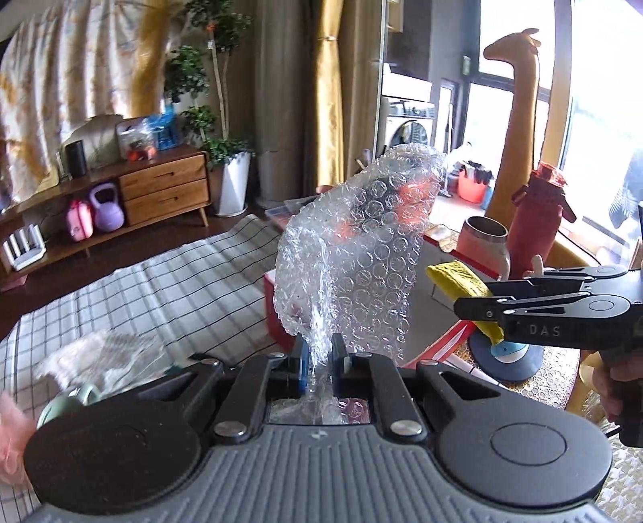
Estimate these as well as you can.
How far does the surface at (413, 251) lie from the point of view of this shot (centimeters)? 15.8
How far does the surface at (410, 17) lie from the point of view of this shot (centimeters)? 180.4
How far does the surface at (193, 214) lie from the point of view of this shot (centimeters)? 189.1
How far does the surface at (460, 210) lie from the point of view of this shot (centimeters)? 238.9
